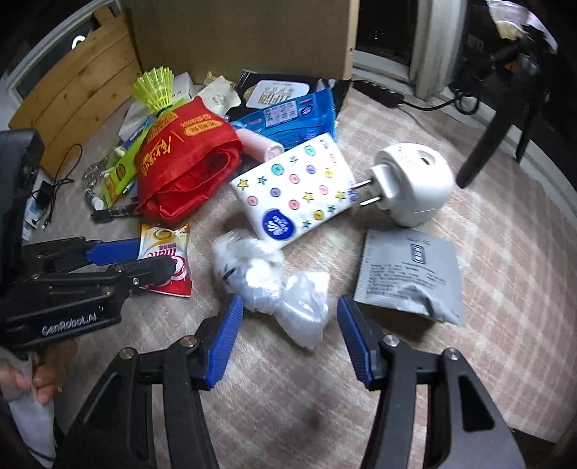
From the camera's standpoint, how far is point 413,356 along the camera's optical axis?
63mm

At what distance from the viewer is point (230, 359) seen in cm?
13.2

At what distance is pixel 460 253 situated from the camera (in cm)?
13.5

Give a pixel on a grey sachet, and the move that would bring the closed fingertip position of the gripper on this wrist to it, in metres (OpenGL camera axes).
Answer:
(408, 274), offset (0.066, 0.017, 0.017)

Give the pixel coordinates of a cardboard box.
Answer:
(237, 36)

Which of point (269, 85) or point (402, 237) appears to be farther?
point (269, 85)

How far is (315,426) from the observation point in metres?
0.106

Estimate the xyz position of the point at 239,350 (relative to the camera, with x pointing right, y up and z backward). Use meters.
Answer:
(-0.033, -0.073, -0.134)

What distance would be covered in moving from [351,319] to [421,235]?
8.9cm

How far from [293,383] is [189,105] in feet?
0.794

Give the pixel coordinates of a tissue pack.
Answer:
(295, 188)

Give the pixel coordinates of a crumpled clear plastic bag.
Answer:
[274, 281]

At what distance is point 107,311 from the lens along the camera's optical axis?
7.6 centimetres

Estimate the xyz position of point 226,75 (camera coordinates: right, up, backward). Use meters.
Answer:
(-0.093, 0.245, -0.253)

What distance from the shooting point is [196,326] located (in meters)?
0.143

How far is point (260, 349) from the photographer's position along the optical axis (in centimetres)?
13.2

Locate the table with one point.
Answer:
(486, 274)

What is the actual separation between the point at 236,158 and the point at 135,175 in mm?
146

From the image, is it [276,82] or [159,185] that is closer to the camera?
[159,185]

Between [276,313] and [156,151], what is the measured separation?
15.4 cm

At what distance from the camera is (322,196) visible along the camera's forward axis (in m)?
0.139
